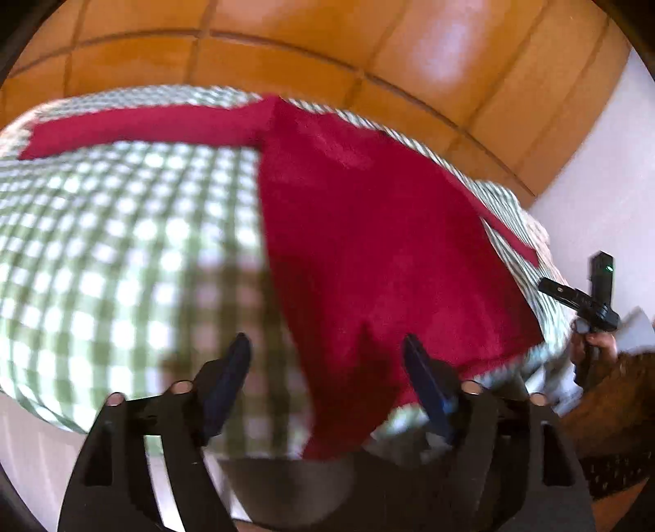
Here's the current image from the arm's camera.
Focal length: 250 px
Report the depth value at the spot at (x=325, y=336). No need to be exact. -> 162mm.
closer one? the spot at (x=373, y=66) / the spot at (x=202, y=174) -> The spot at (x=202, y=174).
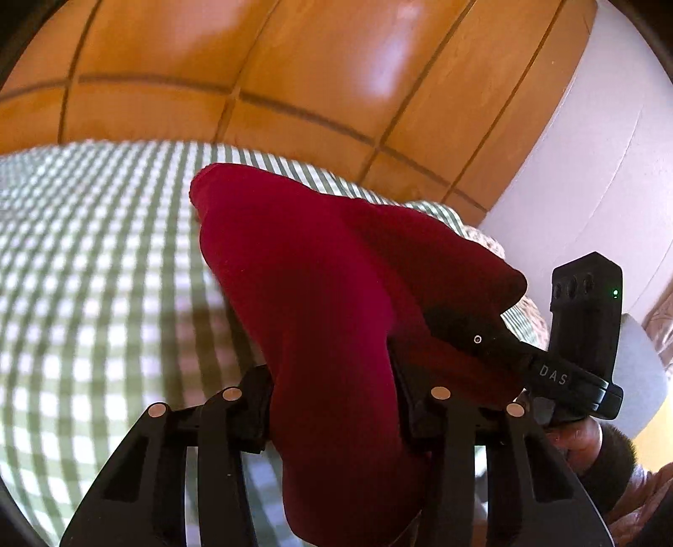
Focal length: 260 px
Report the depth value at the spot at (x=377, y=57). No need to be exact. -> 401mm.
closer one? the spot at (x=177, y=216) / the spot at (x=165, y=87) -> The spot at (x=177, y=216).
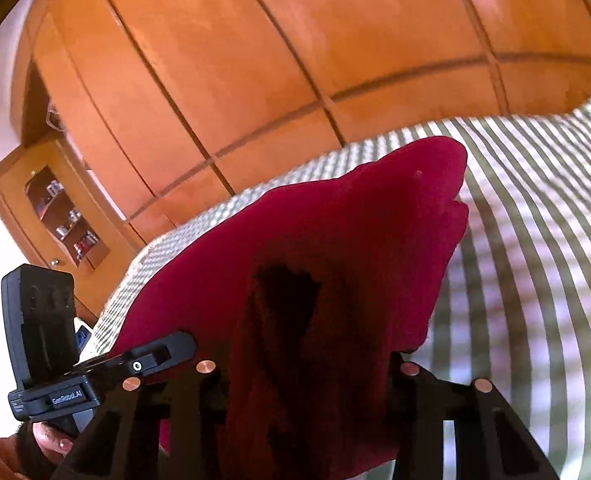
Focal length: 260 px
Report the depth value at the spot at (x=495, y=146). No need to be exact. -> 277mm.
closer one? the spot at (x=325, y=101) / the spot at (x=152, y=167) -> The spot at (x=325, y=101).
